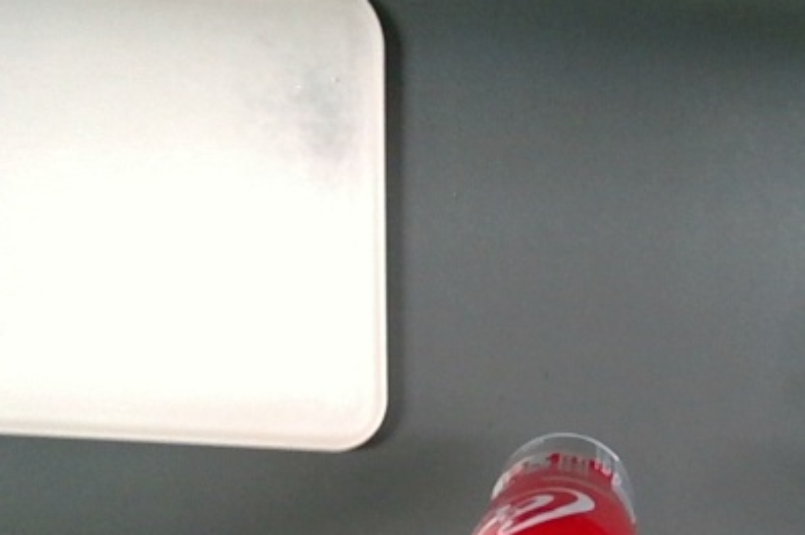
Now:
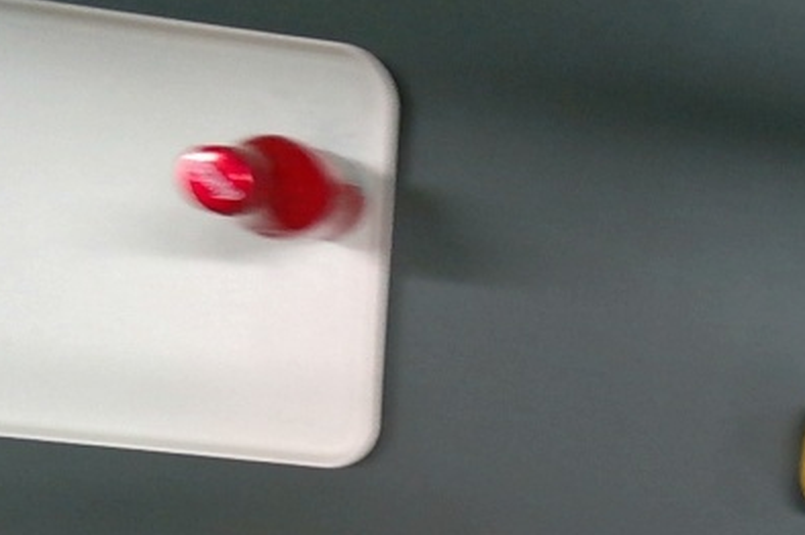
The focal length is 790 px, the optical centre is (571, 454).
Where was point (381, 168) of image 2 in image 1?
[372, 113]
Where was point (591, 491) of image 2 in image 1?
[629, 464]
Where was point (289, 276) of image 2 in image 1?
[284, 242]
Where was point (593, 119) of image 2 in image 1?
[606, 39]
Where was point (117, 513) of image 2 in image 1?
[125, 510]
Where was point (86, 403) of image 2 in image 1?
[84, 393]
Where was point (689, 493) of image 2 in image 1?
[740, 461]
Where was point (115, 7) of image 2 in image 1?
out of view
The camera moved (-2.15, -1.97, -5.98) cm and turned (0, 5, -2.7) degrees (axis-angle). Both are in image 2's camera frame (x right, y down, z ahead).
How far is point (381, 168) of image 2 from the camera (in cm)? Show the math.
Same point in image 1: (372, 113)
Lens distortion: small
Corrected for the turn = (372, 113) rotated by (0, -5, 2.7) degrees = (314, 93)
Shift in y = 93 − 168 = -75 px
Pixels from centre = 93 − 454 = -361 px
Depth = (focal length × move down − pixels from centre × move ahead) ÷ shift = (790 × (-1.97) − (-361) × (-5.98)) ÷ (-75) = (-1556.3 − 2158.78) ÷ (-75) = -3715.08 ÷ (-75) = 49.5 cm
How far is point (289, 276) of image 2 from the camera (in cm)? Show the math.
Same point in image 1: (284, 242)
Lens distortion: small
Corrected for the turn = (284, 242) rotated by (0, -5, 2.7) degrees = (214, 219)
Shift in x = 214 − 289 = -75 px
Pixels from centre = 214 − 571 = -357 px
Depth = (focal length × move right − pixels from centre × move ahead) ÷ shift = (790 × (-2.15) − (-357) × (-5.98)) ÷ (-75) = (-1698.5 − 2134.86) ÷ (-75) = -3833.36 ÷ (-75) = 51.1 cm
